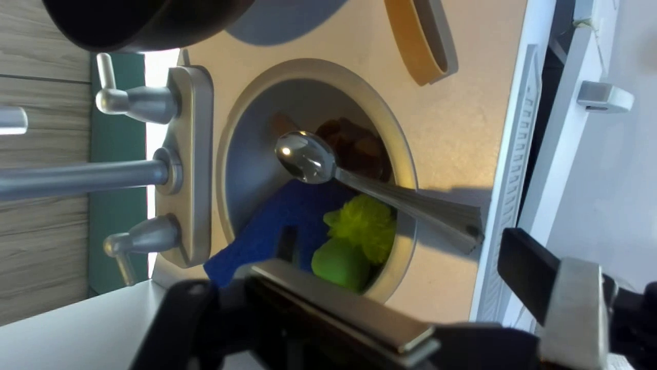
closer: the spot at x=195, y=51 or the spot at x=75, y=266: The spot at x=195, y=51
closer: the spot at x=215, y=220 or the spot at x=531, y=188: The spot at x=531, y=188
closer: the spot at x=470, y=290 or the spot at x=297, y=177: The spot at x=470, y=290
lens-to-spot at x=126, y=269 distance: 27.2 centimeters
3D distance between the spot at x=75, y=266 and the spot at x=470, y=290: 173.8 centimeters
